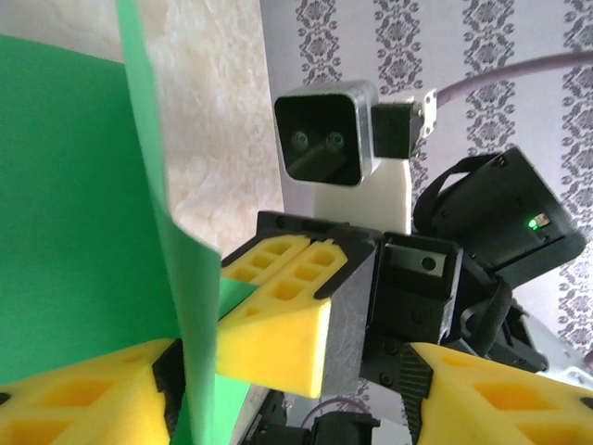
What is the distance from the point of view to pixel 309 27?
0.627 metres

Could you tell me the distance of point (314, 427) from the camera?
0.432 meters

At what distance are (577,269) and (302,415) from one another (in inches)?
20.00

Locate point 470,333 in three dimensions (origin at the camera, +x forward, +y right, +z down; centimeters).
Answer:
(21.4, 10.7, 6.4)

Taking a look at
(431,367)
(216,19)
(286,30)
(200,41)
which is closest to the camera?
(431,367)

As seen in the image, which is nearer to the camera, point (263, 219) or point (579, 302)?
point (263, 219)

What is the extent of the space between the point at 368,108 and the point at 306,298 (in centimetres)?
8.4

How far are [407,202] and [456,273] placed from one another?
40 mm

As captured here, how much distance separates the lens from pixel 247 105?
498 millimetres

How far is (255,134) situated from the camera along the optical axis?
51.8cm

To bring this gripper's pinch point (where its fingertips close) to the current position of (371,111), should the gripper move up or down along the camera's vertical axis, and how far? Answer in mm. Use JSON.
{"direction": "up", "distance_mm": 82}

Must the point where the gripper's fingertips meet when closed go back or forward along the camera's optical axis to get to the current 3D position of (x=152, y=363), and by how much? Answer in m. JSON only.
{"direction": "back", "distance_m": 0.018}

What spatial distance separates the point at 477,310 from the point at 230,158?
12.38 inches

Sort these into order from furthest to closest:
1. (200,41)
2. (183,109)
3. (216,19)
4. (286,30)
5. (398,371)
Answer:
(286,30) > (216,19) > (200,41) > (183,109) > (398,371)

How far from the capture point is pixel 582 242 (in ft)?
0.647

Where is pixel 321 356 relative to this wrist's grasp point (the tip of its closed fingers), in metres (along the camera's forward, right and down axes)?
(0.024, 0.009, 0.008)

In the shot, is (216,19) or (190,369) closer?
(190,369)

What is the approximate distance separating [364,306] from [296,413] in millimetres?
524

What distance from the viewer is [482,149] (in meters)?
0.589

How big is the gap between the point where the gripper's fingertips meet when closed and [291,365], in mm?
24

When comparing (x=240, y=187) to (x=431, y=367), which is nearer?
(x=431, y=367)

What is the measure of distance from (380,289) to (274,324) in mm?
69

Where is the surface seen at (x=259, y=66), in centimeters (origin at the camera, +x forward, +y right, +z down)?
(55.1, -4.6, -24.2)

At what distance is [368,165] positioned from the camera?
6.35 inches

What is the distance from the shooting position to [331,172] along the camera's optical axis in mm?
167

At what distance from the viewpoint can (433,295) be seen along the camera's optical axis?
15.8 centimetres

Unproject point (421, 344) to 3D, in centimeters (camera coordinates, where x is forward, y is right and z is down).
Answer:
(8.6, 3.1, 2.8)
